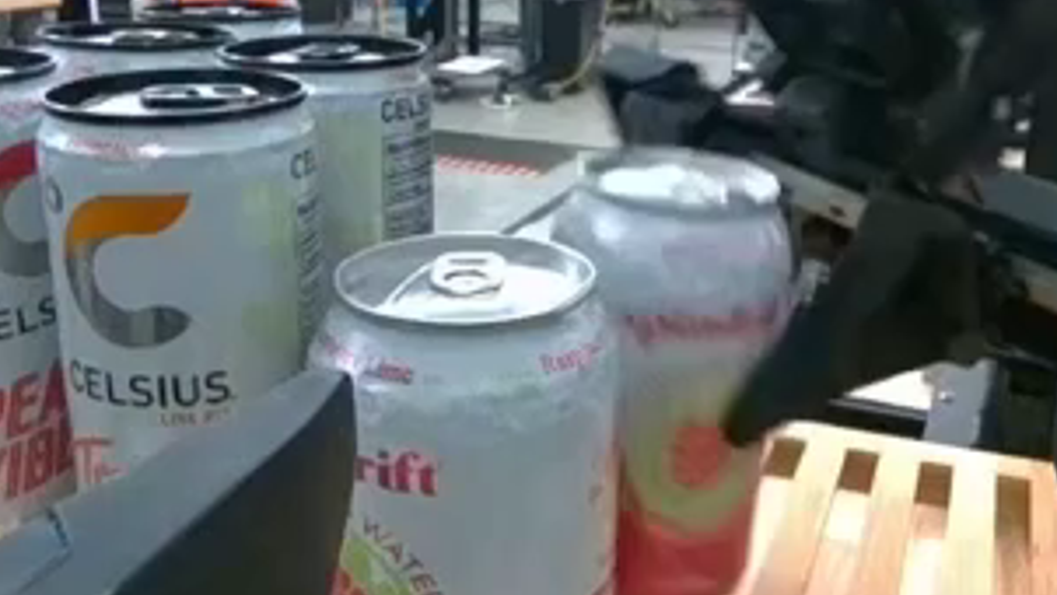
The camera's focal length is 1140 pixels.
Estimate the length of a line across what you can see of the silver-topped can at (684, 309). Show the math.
True size ≈ 12.8 cm
Endpoints: (657, 152), (732, 587)
Apparent size = √((732 - 657)² + (587 - 152)²) = 441 px
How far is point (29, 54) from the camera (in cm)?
28.4
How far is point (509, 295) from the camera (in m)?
0.219
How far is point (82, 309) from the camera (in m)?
0.236
